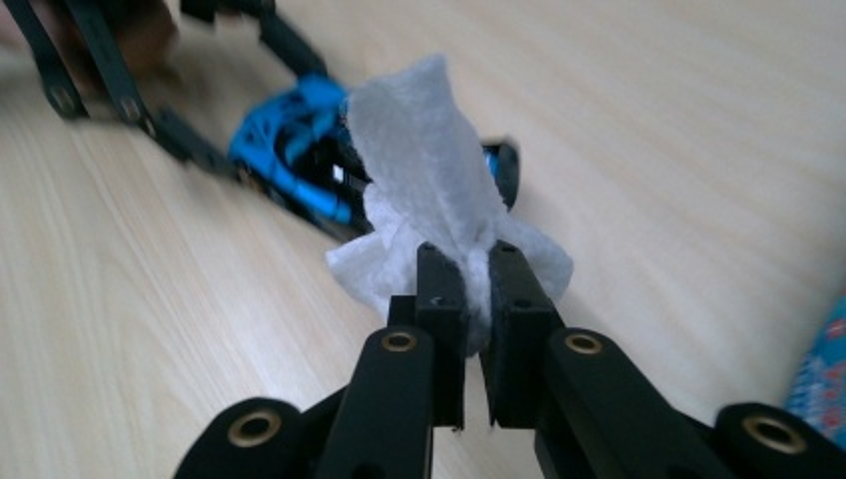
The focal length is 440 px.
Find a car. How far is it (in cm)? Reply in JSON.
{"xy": [300, 166], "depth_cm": 19.7}
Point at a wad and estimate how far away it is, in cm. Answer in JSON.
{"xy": [429, 188], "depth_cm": 10.1}
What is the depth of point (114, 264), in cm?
21.1
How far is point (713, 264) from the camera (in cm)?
17.8
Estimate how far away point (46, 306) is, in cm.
20.3
